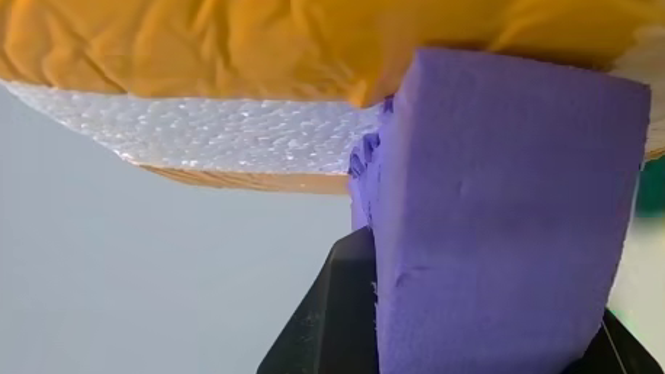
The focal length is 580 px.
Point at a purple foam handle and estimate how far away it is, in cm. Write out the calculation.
Location: (500, 283)
Edge pixels: (376, 256), (605, 301)
Size in pixels = sqrt((605 - 376)^2 + (301 - 256)^2) = 233 px
Real size: about 2.6 cm
Depth = focal length * real size / size in pixels = 580 * 2.6 / 233 = 6.5 cm
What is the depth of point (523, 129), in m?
0.055
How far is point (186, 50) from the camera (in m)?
0.061
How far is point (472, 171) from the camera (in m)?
0.056
